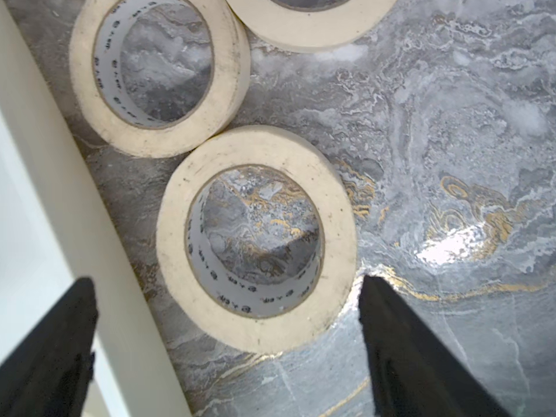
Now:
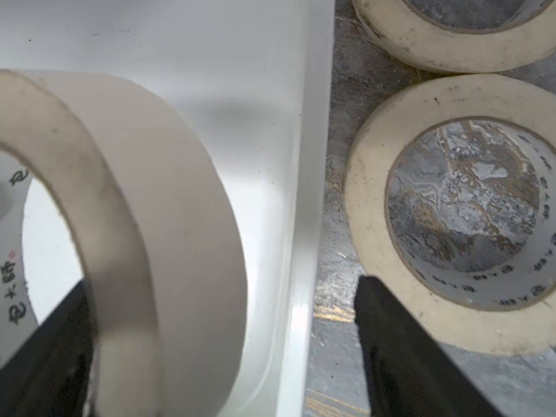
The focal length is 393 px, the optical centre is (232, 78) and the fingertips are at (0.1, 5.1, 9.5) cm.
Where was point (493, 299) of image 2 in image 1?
[299, 294]
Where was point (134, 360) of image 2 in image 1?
out of view
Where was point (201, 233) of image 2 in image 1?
out of view
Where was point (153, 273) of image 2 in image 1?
out of view
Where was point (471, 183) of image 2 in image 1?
[265, 206]
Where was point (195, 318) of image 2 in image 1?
out of view
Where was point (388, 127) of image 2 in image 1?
[168, 218]
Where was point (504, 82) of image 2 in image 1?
[217, 140]
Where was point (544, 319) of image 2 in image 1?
[328, 288]
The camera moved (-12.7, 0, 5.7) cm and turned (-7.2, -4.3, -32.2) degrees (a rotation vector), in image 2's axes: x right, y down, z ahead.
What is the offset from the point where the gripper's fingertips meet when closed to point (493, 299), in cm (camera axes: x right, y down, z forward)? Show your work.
In image 1: (299, 294)
Lens distortion: small
With the camera's turn undone = (299, 294) rotated by (7.2, 4.3, 32.2) degrees = (217, 246)
Shift in x = 217 − 493 = -276 px
Pixels from centre = 217 − 232 = -15 px
Depth = (focal length × move right − pixels from centre × move ahead) ÷ shift = (393 × (-12.7) − (-15) × 5.7) ÷ (-276) = (-4991.1 − (-85.5)) ÷ (-276) = -4905.6 ÷ (-276) = 17.8 cm
Right of the camera ≈ 11.9 cm
Down from the camera ≈ 9.3 cm
Offset = (right, down, depth) − fingertips = (11.9, 9.3, 17.8) − (0.1, 5.1, 9.5) = (11.8, 4.2, 8.3) cm
Would the fingertips close on that exact spot? no
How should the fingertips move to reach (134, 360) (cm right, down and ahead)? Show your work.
In image 1: out of view, so can't triangulate
Depth ≈ 7.6 cm
Right of the camera ≈ -1.9 cm
Down from the camera ≈ 5.1 cm
Offset = (right, down, depth) − fingertips = (-1.9, 5.1, 7.6) − (0.1, 5.1, 9.5) = (-2.0, 0.0, -1.9) cm
Would the fingertips close on that exact spot? yes
